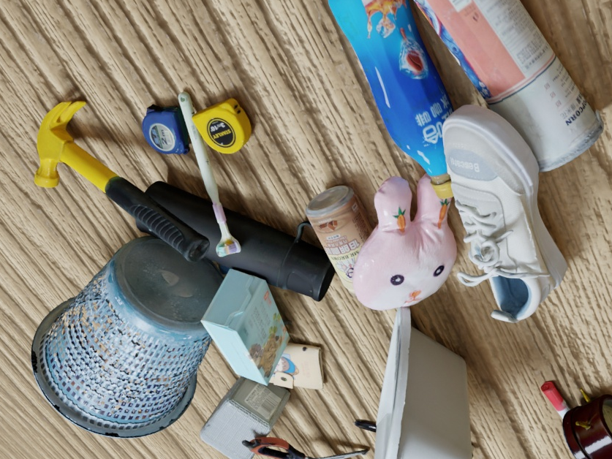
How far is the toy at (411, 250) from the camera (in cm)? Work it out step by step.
Opposite edges: (399, 176), (399, 308)
Actual size across the view ~ 13.8 cm
Size in pixels = 308 - 176 = 132 px
Focal length ~ 670 px
Depth = focal length * actual size / size in pixels = 670 * 13.8 / 132 = 70.0 cm
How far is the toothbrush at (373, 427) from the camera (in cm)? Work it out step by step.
Opposite edges: (354, 421), (475, 447)
Actual size across the view ~ 17.6 cm
Size in pixels = sqrt((475 - 354)**2 + (447 - 421)**2) = 124 px
Depth = focal length * actual size / size in pixels = 670 * 17.6 / 124 = 95.1 cm
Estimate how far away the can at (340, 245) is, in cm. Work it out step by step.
Opposite edges: (307, 206), (352, 292)
Actual size across the view ~ 10.9 cm
Size in pixels = sqrt((352 - 307)**2 + (292 - 206)**2) = 97 px
Depth = focal length * actual size / size in pixels = 670 * 10.9 / 97 = 75.3 cm
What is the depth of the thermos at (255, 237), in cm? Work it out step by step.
Opposite edges: (145, 191), (335, 272)
Actual size across the view ~ 24.9 cm
Size in pixels = sqrt((335 - 145)**2 + (272 - 191)**2) = 207 px
Depth = focal length * actual size / size in pixels = 670 * 24.9 / 207 = 80.6 cm
